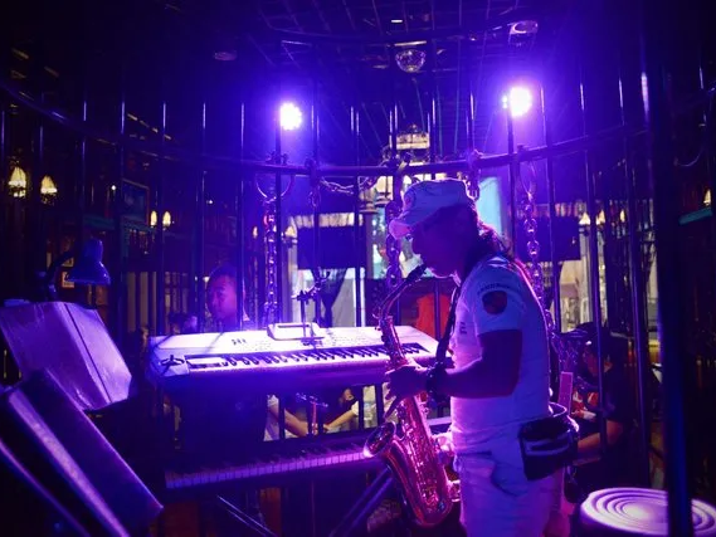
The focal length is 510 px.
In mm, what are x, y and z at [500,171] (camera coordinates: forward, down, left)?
(13981, -2677, -3932)

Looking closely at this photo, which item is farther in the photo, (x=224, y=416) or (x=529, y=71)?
(x=529, y=71)

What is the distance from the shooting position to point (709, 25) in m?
3.76

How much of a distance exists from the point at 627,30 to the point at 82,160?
5107mm

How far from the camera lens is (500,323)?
2408 mm

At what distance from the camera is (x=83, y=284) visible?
11.8 feet

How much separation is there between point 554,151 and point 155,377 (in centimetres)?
332

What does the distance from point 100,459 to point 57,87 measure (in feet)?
28.4

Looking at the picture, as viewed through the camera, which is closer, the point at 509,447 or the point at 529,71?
the point at 509,447

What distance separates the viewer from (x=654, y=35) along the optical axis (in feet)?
3.64

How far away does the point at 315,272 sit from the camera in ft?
14.8

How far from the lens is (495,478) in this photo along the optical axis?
8.09 feet

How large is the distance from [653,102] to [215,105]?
367 inches

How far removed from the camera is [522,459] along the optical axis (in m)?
2.41

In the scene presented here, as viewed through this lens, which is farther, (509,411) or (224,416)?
(224,416)

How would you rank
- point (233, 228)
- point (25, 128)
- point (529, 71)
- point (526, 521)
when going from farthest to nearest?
point (233, 228), point (25, 128), point (529, 71), point (526, 521)

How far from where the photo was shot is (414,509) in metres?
3.31

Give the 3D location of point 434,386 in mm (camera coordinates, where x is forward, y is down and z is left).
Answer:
(2535, 592, -384)

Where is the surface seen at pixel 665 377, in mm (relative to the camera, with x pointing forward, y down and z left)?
(1056, 230, -644)

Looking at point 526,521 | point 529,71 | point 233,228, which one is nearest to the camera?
point 526,521

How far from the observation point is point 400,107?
10948 millimetres

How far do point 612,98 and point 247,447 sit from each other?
8376 millimetres

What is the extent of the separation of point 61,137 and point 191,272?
685cm
